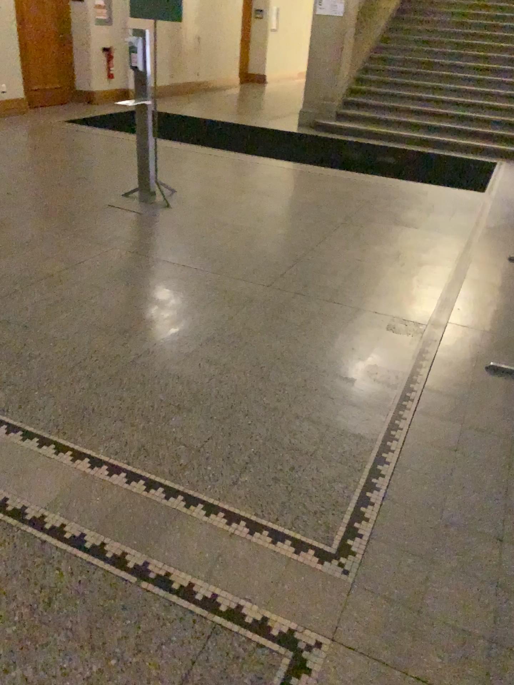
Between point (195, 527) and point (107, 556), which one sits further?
point (195, 527)

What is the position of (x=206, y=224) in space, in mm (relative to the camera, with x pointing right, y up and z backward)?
(-403, 893, -4590)

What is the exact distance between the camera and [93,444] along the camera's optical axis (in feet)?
7.13

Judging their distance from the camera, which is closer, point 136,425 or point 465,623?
point 465,623

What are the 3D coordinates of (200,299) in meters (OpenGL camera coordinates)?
(-0.33, 0.21, -3.38)

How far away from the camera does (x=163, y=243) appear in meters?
4.16

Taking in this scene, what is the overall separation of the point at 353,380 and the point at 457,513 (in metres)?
0.87

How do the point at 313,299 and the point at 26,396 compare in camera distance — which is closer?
the point at 26,396

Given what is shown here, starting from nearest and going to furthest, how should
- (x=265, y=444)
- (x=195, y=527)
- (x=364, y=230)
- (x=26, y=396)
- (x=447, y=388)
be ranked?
(x=195, y=527)
(x=265, y=444)
(x=26, y=396)
(x=447, y=388)
(x=364, y=230)

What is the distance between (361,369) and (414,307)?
2.90ft

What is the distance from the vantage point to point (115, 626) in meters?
1.53

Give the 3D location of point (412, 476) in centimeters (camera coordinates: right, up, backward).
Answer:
(59, -53, -214)

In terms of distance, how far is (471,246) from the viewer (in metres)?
4.56

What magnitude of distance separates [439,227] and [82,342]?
339 centimetres

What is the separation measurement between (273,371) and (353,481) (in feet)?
2.56

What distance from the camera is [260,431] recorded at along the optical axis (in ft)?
7.64

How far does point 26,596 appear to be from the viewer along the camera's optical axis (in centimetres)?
159

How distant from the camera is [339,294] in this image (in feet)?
11.7

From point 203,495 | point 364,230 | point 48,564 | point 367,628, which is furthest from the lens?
point 364,230

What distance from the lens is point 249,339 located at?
299 cm

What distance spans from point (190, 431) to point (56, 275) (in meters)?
1.76

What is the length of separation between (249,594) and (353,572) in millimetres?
333

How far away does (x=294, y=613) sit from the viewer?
5.26 ft
